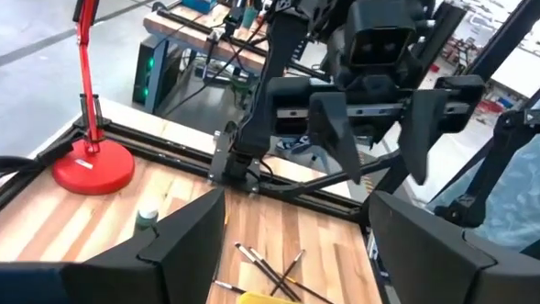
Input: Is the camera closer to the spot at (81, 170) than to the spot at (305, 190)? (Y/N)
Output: Y
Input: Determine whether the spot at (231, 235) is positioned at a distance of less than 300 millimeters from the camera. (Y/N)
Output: N
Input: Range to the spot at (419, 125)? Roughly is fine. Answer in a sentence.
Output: Relative to the camera, the spot at (419, 125) sits at a depth of 246 millimeters.
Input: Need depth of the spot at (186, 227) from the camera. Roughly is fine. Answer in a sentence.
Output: The range from the camera to the spot at (186, 227) is 75 millimeters.
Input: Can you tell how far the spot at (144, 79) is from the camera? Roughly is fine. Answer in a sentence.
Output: The camera sees the spot at (144, 79) at a depth of 2350 millimeters.
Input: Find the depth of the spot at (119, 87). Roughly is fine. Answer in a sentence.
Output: The camera depth at the spot at (119, 87) is 2595 millimeters.
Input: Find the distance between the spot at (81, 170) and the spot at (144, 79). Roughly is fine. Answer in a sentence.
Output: Going straight from the spot at (81, 170) to the spot at (144, 79) covers 1971 millimeters.
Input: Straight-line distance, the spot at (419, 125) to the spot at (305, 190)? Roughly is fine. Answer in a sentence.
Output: The estimated distance from the spot at (305, 190) to the spot at (419, 125) is 538 millimeters.
